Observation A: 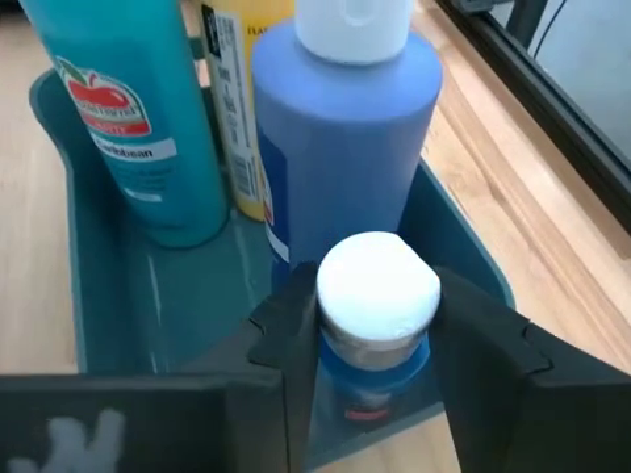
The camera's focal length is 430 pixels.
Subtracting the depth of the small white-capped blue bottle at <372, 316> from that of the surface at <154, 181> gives 10.7 centimeters.
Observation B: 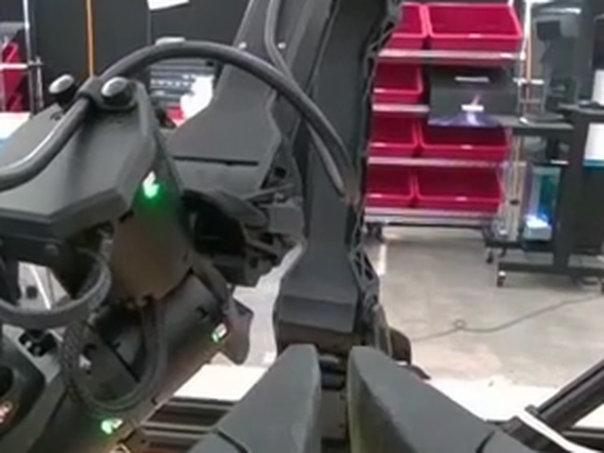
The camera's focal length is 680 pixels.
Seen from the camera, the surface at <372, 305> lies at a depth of 53.6 centimeters.
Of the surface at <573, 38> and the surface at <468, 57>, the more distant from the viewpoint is the surface at <573, 38>.
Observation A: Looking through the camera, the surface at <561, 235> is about 24.7 centimeters away.
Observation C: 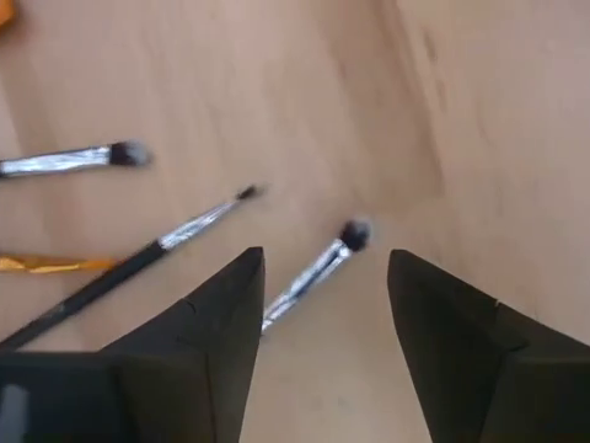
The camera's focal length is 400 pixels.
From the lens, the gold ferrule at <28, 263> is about 14.6 centimeters away.
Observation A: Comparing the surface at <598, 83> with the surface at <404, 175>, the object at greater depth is the surface at <598, 83>.
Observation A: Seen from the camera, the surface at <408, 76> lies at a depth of 9.8 centimeters.
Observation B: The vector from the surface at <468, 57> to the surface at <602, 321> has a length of 156.8 centimeters.
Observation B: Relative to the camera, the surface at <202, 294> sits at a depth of 28.4 centimeters.
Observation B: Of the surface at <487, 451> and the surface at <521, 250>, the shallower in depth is the surface at <487, 451>.
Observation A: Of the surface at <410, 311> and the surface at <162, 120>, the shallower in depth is the surface at <410, 311>.
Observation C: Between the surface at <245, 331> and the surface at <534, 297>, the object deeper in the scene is the surface at <534, 297>.
